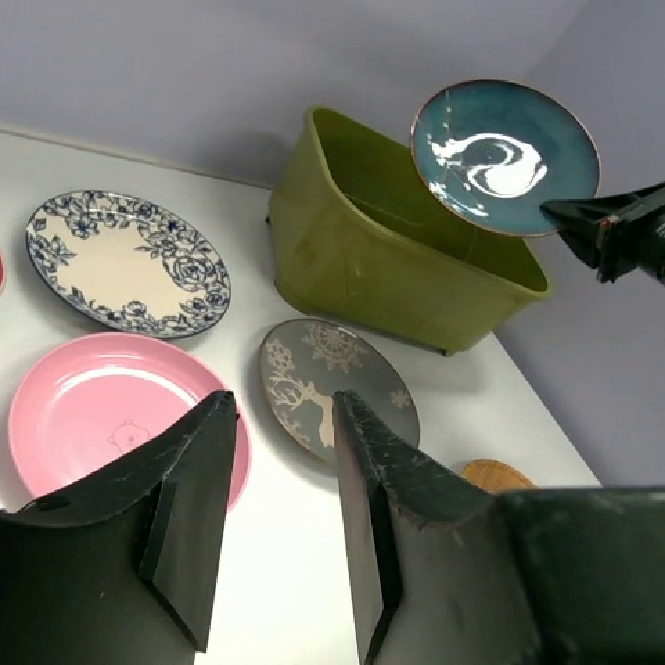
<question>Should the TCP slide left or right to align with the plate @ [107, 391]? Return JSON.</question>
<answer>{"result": "left"}</answer>
